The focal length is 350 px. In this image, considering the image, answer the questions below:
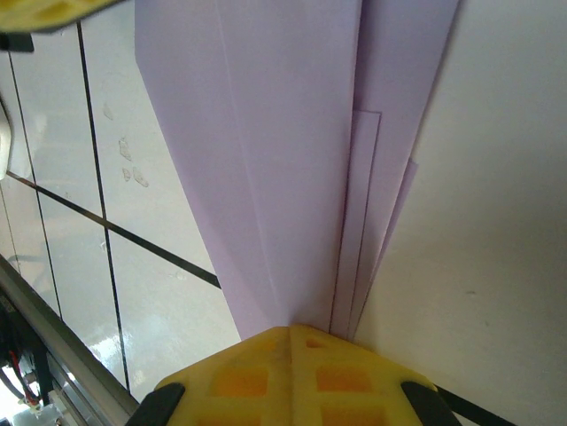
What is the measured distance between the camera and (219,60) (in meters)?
0.089

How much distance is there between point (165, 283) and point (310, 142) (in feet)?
0.296

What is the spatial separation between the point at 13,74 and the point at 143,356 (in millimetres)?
178

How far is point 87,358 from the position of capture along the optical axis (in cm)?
25.7

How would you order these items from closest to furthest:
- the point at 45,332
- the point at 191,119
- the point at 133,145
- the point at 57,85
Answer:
the point at 191,119
the point at 133,145
the point at 57,85
the point at 45,332

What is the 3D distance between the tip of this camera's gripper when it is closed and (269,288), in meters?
0.016

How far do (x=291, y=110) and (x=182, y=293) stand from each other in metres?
0.084

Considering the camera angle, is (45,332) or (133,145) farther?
(45,332)

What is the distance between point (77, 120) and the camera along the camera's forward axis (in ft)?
0.514

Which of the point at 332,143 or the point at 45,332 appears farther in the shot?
the point at 45,332

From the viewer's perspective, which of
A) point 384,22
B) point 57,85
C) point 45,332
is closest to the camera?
point 384,22

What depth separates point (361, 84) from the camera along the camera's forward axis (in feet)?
0.217

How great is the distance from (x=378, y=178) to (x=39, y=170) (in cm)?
21.9

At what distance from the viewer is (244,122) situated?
0.290 feet

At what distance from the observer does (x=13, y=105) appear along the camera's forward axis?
215 millimetres

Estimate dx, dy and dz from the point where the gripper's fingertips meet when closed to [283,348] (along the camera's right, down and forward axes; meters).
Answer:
(-0.002, -0.005, -0.016)

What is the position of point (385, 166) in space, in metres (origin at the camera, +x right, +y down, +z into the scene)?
(0.020, -0.010, 0.067)

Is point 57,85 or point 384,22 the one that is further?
point 57,85

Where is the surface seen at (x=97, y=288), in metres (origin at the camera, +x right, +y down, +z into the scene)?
(-0.102, 0.039, 0.190)

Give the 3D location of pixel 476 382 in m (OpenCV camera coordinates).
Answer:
(0.036, 0.031, 0.065)

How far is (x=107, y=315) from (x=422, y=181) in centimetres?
18.3

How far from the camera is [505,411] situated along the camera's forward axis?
0.063 m

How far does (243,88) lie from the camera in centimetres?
8.6

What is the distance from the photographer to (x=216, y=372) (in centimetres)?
6.9

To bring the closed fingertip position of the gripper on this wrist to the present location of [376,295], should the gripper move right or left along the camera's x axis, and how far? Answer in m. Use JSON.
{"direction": "right", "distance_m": 0.018}

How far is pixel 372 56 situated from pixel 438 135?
0.019m

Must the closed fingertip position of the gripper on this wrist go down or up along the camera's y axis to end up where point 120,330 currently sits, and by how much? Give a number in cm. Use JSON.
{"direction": "down", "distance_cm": 2.5}
